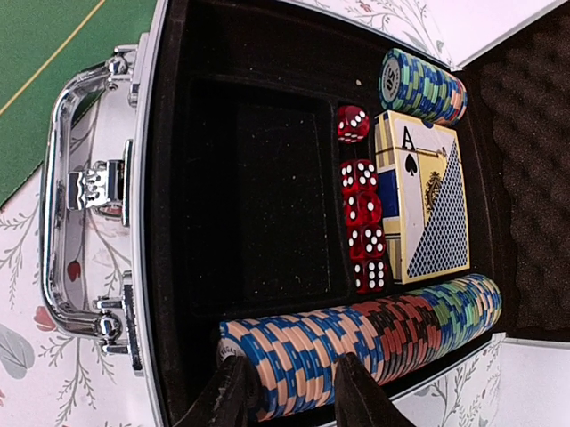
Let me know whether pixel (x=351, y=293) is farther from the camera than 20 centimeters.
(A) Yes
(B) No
B
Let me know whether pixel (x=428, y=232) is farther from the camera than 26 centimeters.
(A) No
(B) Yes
A
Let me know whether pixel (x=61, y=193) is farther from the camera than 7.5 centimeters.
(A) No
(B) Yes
B
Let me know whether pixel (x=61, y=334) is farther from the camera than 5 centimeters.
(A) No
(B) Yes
B
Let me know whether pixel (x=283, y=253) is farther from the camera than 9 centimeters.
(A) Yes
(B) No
A
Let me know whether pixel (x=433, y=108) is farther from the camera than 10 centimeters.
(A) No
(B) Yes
B
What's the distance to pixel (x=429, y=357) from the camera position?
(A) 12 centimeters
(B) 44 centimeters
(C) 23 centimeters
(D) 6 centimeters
A
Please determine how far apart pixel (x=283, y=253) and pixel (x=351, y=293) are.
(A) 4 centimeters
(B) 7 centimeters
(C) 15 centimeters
A
